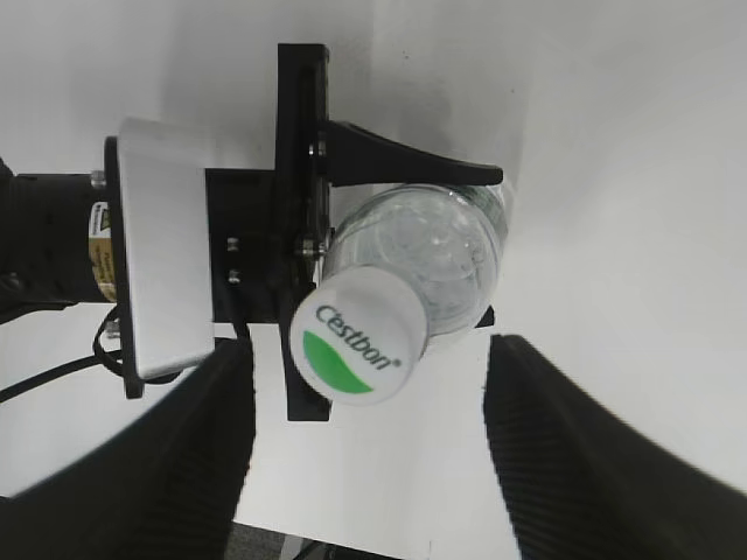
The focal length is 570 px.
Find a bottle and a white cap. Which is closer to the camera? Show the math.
Bottle: at (413, 259), depth ≈ 17.1 cm
White cap: at (358, 331), depth ≈ 12.6 cm
Compare the depths: 12.6 < 17.1
Closer: white cap
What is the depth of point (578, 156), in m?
0.276
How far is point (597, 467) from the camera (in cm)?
7.3
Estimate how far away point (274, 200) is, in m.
0.208
